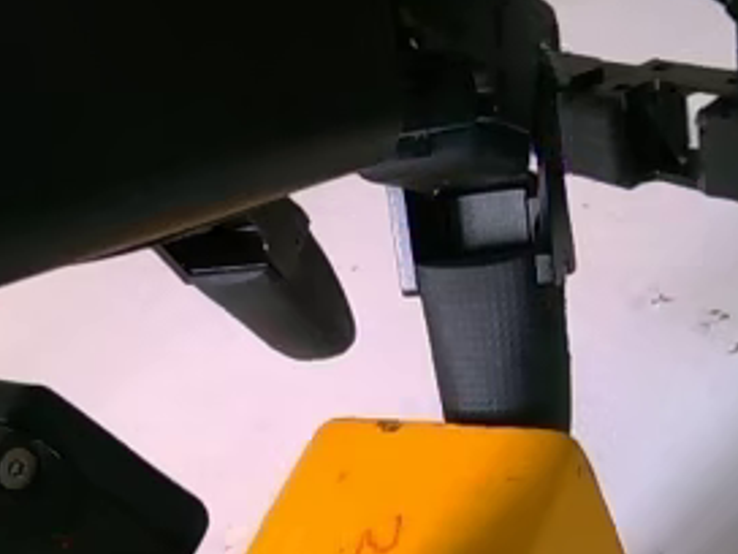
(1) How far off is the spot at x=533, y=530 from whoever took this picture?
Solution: Maybe 138 mm.
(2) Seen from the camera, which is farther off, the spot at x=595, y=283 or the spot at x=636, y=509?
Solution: The more distant is the spot at x=595, y=283.
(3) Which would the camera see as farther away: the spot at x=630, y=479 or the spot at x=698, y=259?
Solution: The more distant is the spot at x=698, y=259.
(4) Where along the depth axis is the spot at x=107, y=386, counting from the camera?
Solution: 368 mm, roughly.
